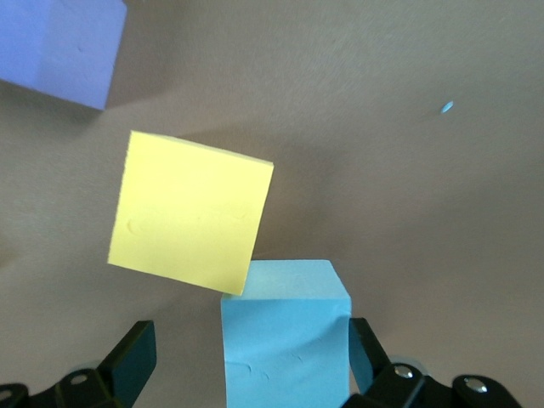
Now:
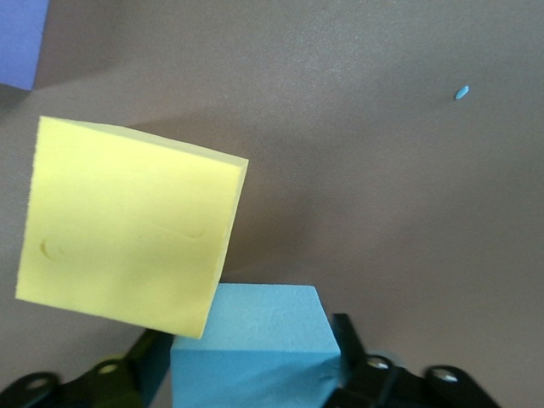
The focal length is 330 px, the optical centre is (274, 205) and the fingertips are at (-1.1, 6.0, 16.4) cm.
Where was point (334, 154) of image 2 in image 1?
[342, 158]
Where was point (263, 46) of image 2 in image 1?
[285, 72]
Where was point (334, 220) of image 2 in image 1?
[342, 212]
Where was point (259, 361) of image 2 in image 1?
[288, 307]
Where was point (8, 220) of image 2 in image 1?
[81, 212]
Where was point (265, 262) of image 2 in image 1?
[287, 245]
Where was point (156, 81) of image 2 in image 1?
[200, 101]
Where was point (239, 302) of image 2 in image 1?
[268, 271]
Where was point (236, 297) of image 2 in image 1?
[266, 269]
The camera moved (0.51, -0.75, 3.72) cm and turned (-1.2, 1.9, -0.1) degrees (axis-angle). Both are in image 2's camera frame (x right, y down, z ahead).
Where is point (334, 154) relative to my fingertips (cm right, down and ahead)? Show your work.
Same point in image 1: (342, 158)
Lens distortion: small
Without the rotation = (342, 158) rotated by (1.2, -1.9, 0.1) degrees = (331, 151)
Parallax in x = 331 - 334 = -3 px, too small to triangulate
Estimated depth ≈ 15.8 cm
Right of the camera = (x - centre x) * depth / focal length = (334 - 274) * 15.8 / 330 = 2.9 cm
Down from the camera = (y - centre y) * depth / focal length = (154 - 205) * 15.8 / 330 = -2.4 cm
Offset = (right, down, depth) - fingertips = (2.9, -2.4, 15.8) - (-1.1, 6.0, 16.4) = (4.0, -8.4, -0.6) cm
Would closing now pinch that exact spot? no
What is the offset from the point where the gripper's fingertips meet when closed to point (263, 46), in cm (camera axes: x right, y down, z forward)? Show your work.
Same point in image 1: (285, 72)
Lens distortion: small
Without the rotation = (285, 72) rotated by (1.2, -1.9, 0.1) degrees = (274, 64)
Parallax in y = 64 - 46 = 18 px
Pixels from centre = 64 - 205 = -141 px
Depth = (focal length * move down - pixels from centre * move ahead) / parallax = (330 * (-0.75) - (-141) * 3.72) / 18 = (-247.5 - (-524.52)) / 18 = 277.02 / 18 = 15.4 cm
Right of the camera = (x - centre x) * depth / focal length = (263 - 274) * 15.4 / 330 = -0.5 cm
Down from the camera = (y - centre y) * depth / focal length = (46 - 205) * 15.4 / 330 = -7.4 cm
Offset = (right, down, depth) - fingertips = (-0.5, -7.4, 15.4) - (-1.1, 6.0, 16.4) = (0.6, -13.4, -1.0) cm
Would closing now pinch that exact spot? no
